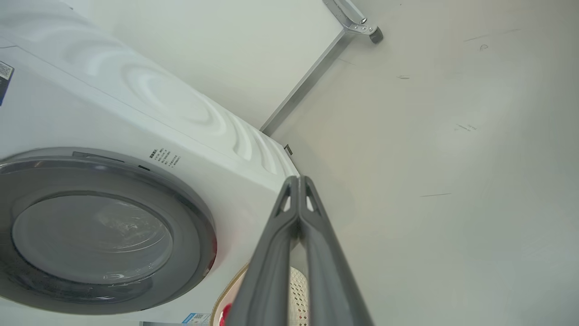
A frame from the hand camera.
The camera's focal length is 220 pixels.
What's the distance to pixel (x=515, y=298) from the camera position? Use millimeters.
Around 303 mm
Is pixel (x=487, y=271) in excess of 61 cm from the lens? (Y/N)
N
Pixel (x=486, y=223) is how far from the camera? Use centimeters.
Around 37.8 cm
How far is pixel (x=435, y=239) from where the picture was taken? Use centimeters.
Around 43.0 cm
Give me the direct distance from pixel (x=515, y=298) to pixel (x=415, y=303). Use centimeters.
Around 15.0 cm
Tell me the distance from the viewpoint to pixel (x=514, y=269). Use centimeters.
Around 32.1 cm
